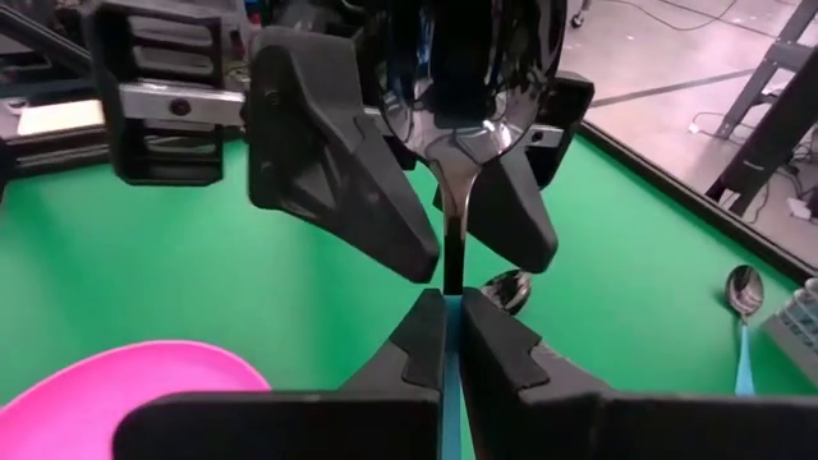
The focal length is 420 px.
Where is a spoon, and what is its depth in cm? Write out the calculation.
Pixel: (506, 289)
Edge pixels: (497, 275), (525, 301)
Span in the image = √((525 - 497)² + (301 - 275)²) = 38 px
Real span ≈ 3.4 cm
Distance = focal length × real span / span in the image = 420 × 3.4 / 38 = 37.6 cm
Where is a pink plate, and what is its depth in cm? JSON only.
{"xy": [60, 419], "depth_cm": 27.1}
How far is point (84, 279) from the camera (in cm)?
37.4
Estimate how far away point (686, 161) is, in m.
2.282
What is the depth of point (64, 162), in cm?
47.8
